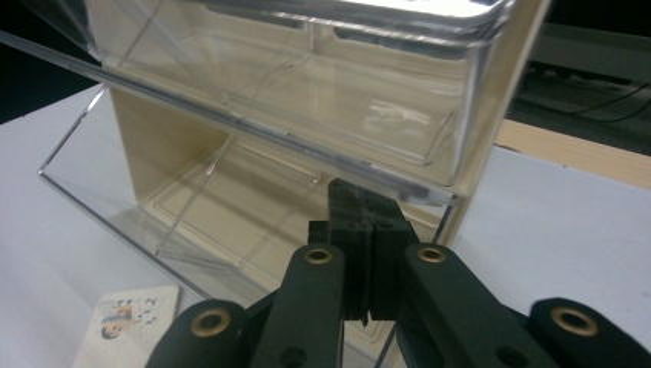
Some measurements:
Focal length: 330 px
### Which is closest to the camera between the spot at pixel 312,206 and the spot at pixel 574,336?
spot at pixel 574,336

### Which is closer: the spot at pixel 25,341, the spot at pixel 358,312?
spot at pixel 358,312

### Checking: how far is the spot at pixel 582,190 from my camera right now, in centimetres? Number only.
30.7

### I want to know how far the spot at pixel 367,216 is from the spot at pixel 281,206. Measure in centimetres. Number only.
22.2

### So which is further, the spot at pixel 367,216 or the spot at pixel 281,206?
spot at pixel 281,206

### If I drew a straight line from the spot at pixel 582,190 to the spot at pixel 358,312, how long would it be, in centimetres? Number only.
32.2

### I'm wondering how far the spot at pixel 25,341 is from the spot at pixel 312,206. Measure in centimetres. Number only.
22.6

